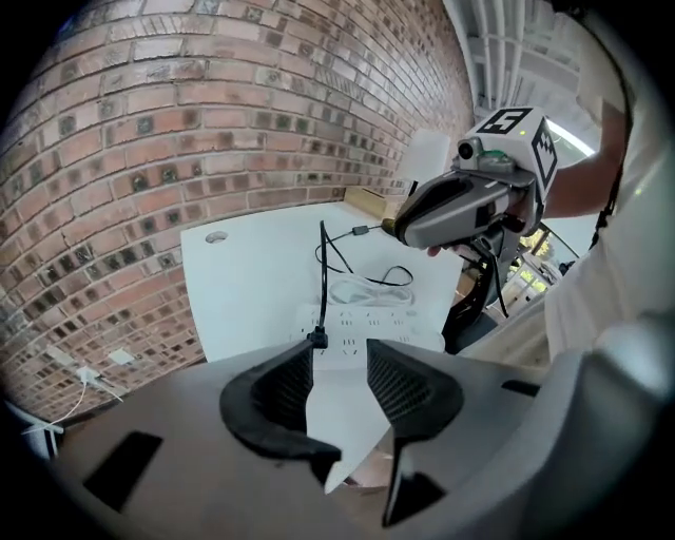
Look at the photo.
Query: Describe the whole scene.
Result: A white table stands against a red brick wall, with a white power strip and some cables on it. A person at the right holds a grey gripper device with a white marker cube attached, while the black-padded jaws of another gripper fill the foreground.
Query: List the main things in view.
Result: Brick wall, white table, power strip, black cable, white cable, cardboard-coloured box, handheld gripper with marker cube, person's arm, gripper jaws.
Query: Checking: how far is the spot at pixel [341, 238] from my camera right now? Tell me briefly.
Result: About 464 mm from the camera.
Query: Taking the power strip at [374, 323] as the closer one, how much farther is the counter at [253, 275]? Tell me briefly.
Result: 45 mm farther.
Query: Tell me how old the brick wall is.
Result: The photo can't show how old the brick wall is.
